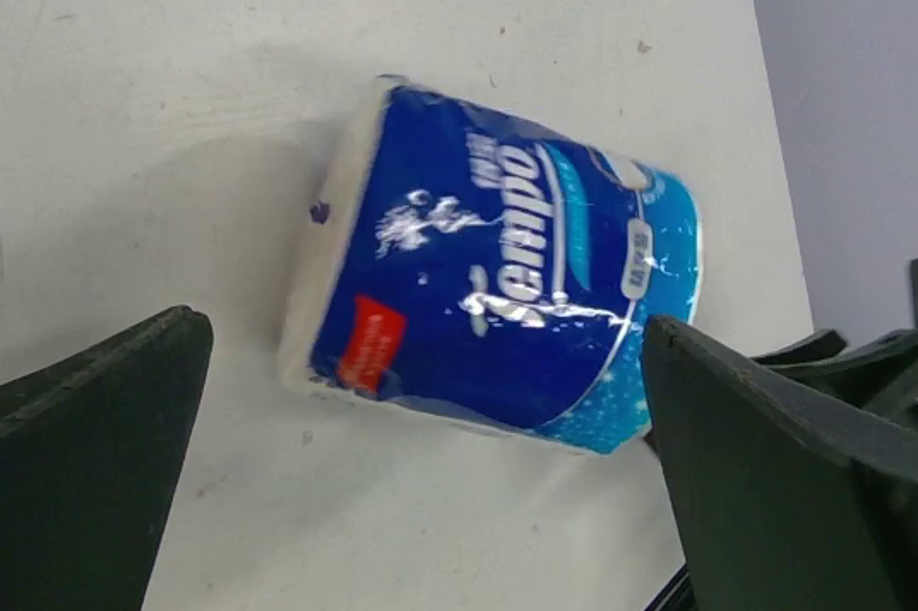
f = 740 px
Q1. How far is it, along the gripper's heading, from the fingertips to the plastic-wrapped blue-and-white roll (centimetres)?
A1. 4.5 centimetres

Q2. Could you tell me how far to the left or right the plastic-wrapped blue-and-white roll is from the fingers (centimetres)?
A2. Right: 2.0 centimetres

